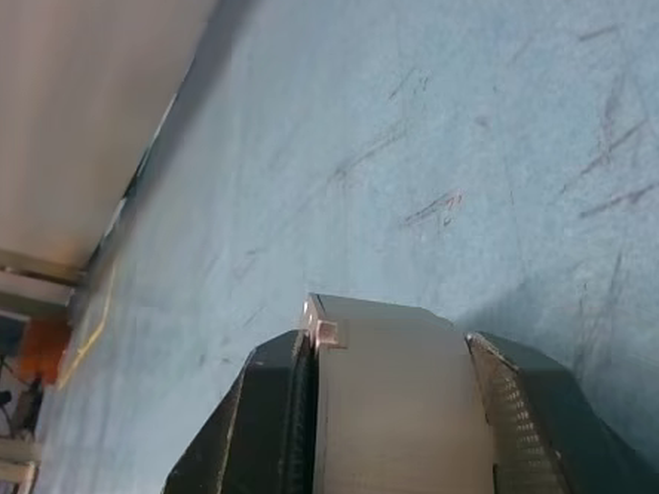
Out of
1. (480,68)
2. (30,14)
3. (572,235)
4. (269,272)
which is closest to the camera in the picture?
(572,235)

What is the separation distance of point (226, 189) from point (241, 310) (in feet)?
0.386

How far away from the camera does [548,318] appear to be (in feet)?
0.400

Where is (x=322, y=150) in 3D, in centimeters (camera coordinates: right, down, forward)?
(-0.3, -4.2, 26.0)

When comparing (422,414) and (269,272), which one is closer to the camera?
(422,414)

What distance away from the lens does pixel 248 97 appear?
0.405 metres

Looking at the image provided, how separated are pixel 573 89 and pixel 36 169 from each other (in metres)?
0.836

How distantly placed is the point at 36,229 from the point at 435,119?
0.887 metres

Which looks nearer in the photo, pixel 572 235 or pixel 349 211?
pixel 572 235

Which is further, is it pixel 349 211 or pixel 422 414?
pixel 349 211

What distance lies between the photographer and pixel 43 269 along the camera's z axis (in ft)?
3.259

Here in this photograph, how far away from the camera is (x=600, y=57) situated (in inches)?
5.25

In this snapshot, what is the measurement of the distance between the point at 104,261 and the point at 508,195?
2.760 ft

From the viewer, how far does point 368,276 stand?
19.5 centimetres

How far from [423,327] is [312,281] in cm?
13.4

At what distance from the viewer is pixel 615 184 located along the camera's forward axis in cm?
11.8

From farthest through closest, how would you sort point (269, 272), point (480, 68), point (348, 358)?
point (269, 272) → point (480, 68) → point (348, 358)

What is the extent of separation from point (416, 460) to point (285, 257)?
0.190 meters

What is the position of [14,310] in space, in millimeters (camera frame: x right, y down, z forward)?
(-575, 117, 1048)

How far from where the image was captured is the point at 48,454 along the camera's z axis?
89.7 centimetres

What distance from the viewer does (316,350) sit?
0.089m

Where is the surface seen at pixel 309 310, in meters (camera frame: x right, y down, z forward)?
(-0.004, 0.011, 0.104)

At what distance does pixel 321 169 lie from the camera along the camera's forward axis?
0.256 meters
